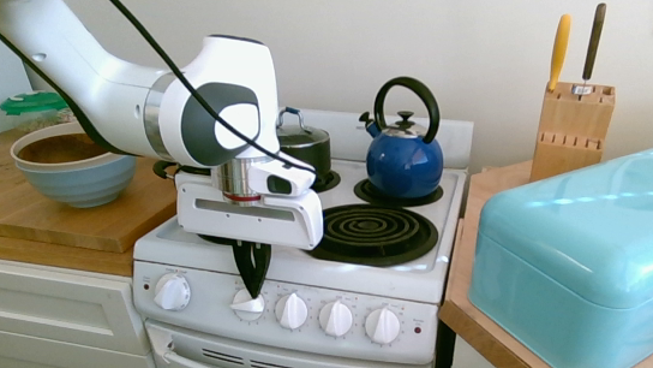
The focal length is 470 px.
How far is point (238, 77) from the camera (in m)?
0.503
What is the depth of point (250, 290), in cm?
68.4
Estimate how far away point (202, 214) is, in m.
0.634
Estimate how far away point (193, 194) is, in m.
0.622
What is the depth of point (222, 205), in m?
0.623
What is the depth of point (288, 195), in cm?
57.9
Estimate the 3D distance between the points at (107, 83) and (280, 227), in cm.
24.6
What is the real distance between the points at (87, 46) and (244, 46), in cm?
14.9
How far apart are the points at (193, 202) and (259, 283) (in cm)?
14.2
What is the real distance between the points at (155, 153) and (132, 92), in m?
0.062
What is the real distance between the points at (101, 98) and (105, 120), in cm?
2.2
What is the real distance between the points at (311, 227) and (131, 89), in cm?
24.8
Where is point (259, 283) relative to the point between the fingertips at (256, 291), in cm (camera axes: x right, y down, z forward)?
1.1, -1.4, -2.2
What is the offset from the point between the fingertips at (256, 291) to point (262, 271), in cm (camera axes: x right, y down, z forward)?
1.6, -3.1, -3.0
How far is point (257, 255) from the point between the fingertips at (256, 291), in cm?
7.0
